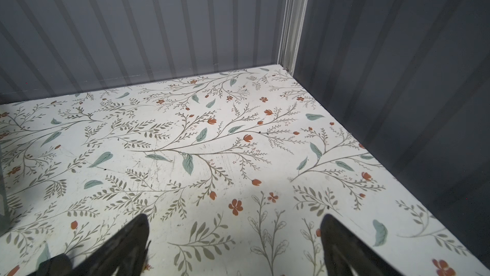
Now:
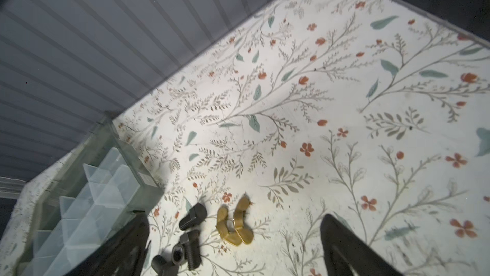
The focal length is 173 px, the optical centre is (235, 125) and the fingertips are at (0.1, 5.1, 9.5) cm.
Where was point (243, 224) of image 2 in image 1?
out of view
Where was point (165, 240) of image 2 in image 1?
out of view
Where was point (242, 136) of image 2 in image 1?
[169, 175]
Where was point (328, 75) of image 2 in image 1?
[269, 140]
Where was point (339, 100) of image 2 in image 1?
[275, 165]
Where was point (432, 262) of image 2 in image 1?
out of view
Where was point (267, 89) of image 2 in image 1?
[213, 135]
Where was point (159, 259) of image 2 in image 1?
out of view
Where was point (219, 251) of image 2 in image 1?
out of view
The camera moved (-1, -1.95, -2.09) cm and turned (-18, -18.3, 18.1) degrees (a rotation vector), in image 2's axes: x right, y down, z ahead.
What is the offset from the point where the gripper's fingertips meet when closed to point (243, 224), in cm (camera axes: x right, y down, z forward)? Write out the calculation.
Same point in image 1: out of view, so can't triangulate
Depth by eye ≈ 21.8 cm
Right of the camera ≈ 0.9 cm
Down from the camera ≈ 11.6 cm
From the fingertips = (right, down, depth) − fingertips = (0.9, 11.6, 21.8) − (0.1, 5.1, 9.5) = (0.8, 6.5, 12.3) cm
If I closed now, would that point be between the fingertips? no
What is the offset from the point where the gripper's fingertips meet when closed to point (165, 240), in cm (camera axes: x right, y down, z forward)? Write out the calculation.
Same point in image 1: out of view, so can't triangulate
Depth by eye ≈ 27.2 cm
Right of the camera ≈ -11.1 cm
Down from the camera ≈ 16.9 cm
From the fingertips = (right, down, depth) − fingertips = (-11.1, 16.9, 27.2) − (0.1, 5.1, 9.5) = (-11.2, 11.8, 17.7) cm
If I closed now, would that point be between the fingertips? no
